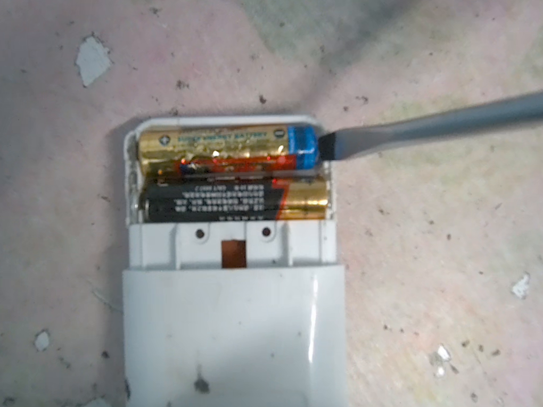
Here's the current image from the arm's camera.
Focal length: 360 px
Compare the depth of the surface at (495, 242) and the open remote at (234, 348); which is closer to the camera?
A. the surface at (495, 242) B. the open remote at (234, 348)
-> B.
Camera-to-surface at (64, 156) range?
A. 3.7 in B. 0.9 in C. 1.8 in
-> A.
Tell me the distance between the camera and the surface at (474, 239).
A. 4.4 in B. 17.5 in C. 8.8 in D. 35.0 in
-> A.
